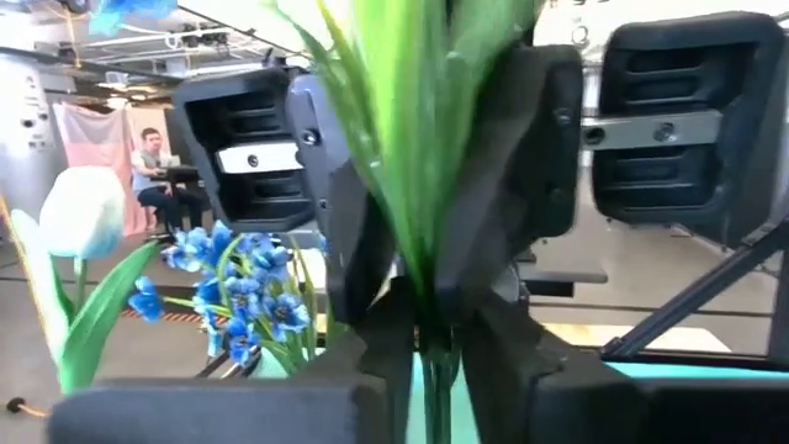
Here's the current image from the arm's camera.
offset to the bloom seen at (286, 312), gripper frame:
0.085 m left, 0.089 m down, 0.133 m forward
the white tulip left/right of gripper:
left
